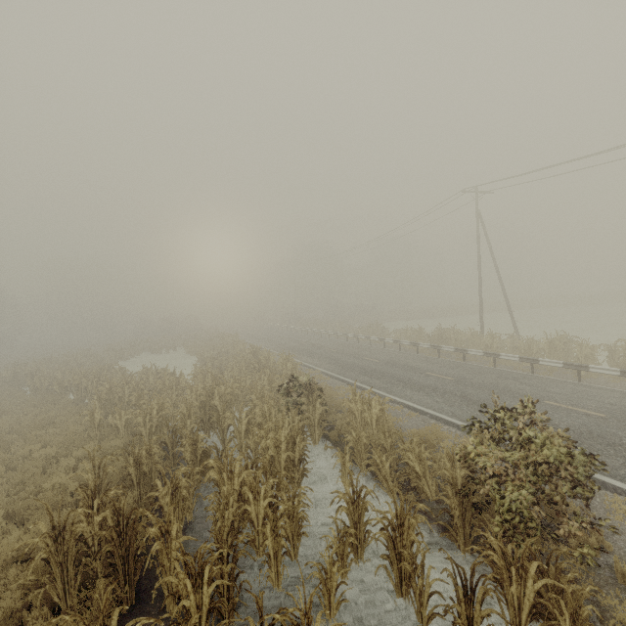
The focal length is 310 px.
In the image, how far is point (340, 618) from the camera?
5.10 meters

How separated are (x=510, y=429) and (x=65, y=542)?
8.05 m

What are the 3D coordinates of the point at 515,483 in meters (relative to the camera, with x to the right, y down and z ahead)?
(3.62, 3.04, 5.58)

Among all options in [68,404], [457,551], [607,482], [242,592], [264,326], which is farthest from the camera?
[264,326]

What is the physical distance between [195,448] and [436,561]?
21.2ft

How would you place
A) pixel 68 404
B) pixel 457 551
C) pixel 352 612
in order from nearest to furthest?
1. pixel 352 612
2. pixel 457 551
3. pixel 68 404

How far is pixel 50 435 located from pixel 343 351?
1828 centimetres

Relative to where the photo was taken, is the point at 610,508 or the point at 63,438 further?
the point at 63,438

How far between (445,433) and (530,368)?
10.4m

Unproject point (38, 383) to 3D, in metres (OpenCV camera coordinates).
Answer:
(-17.37, 4.49, 19.81)

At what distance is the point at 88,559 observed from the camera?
237 inches

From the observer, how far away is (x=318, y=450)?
1066 cm

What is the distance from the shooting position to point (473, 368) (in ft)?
56.6

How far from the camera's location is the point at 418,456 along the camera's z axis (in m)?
7.56

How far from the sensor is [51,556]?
16.9 feet

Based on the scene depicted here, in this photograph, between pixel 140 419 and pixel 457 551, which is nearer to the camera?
pixel 457 551

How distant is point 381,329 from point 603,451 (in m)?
24.1

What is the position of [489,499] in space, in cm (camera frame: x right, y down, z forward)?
(367, 387, 650)

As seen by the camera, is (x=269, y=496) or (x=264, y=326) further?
(x=264, y=326)

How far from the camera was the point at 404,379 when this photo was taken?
16203 mm
